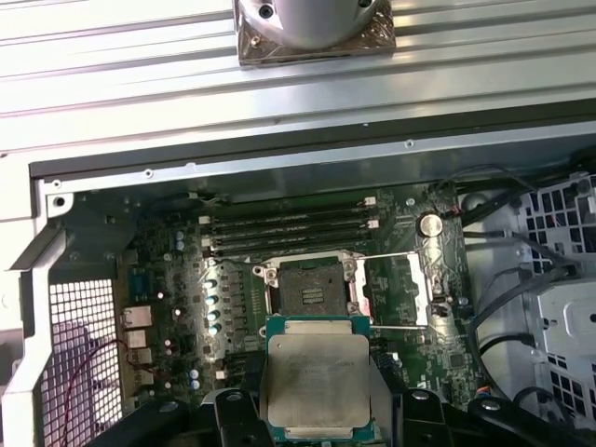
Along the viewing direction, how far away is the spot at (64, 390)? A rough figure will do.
~23 centimetres
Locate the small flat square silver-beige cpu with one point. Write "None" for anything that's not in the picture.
(318, 382)
